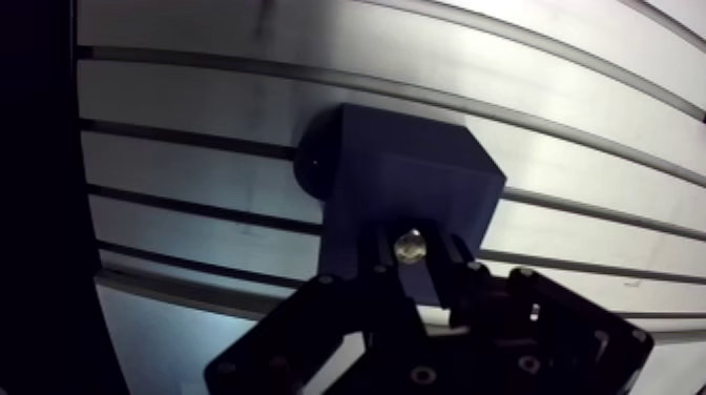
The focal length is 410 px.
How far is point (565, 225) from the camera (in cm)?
26.0
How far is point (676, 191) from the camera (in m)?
0.24
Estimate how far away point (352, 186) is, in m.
0.17
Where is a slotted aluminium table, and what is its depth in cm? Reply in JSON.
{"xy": [189, 104], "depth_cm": 22.5}
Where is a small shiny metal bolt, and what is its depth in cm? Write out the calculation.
Pixel: (408, 246)
Endpoints: (402, 236), (417, 260)
Apparent span = sqrt((417 - 402)^2 + (260 - 236)^2) = 28 px
Actual span ≈ 1.2 cm
Depth = focal length * actual span / apparent span = 410 * 1.2 / 28 = 17.6 cm
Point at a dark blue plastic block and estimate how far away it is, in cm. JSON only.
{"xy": [405, 168], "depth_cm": 16.5}
